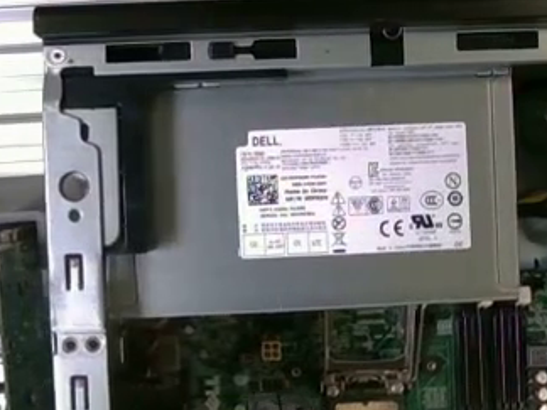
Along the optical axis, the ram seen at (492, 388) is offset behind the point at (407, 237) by 14.4 cm.
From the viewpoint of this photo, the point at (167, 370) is 35.8 cm away.
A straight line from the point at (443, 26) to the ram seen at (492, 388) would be 23.0 cm long.
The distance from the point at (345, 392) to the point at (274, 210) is 18.1 cm.
